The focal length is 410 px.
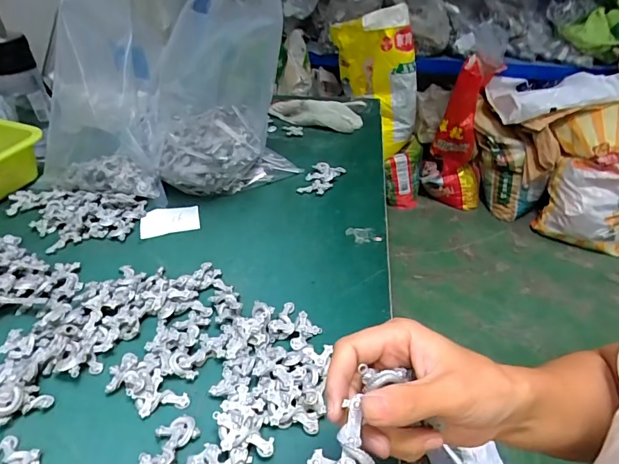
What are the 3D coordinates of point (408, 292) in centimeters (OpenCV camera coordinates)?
(36.2, 21.9, 147.1)

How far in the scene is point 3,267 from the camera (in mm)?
457

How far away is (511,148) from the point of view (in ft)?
5.703

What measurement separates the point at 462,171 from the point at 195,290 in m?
1.634

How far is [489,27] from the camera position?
1.809 metres

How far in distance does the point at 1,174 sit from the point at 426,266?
4.467 feet

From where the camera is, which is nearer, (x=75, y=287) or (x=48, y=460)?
(x=48, y=460)

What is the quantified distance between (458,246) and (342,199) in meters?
1.265

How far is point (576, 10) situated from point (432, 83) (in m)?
0.695

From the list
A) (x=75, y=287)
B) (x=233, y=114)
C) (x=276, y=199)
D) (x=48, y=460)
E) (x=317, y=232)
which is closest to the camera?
(x=48, y=460)

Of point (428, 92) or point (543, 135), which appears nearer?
point (543, 135)

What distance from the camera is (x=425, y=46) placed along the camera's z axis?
1748mm

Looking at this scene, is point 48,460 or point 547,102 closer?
point 48,460

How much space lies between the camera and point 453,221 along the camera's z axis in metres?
1.876

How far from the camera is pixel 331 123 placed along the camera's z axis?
76.6 cm

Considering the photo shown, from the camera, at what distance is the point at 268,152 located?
66.2 cm

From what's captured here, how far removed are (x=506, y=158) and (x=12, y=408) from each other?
1.835 metres

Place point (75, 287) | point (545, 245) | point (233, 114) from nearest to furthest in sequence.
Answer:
1. point (75, 287)
2. point (233, 114)
3. point (545, 245)

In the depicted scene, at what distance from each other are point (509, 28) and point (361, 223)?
1690mm

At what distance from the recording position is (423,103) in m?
1.838

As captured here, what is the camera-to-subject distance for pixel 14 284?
0.434 meters

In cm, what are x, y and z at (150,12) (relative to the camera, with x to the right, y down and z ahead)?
(-29.6, -40.8, 76.4)

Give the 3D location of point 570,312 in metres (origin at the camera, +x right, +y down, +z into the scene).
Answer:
(0.970, 0.299, 1.494)
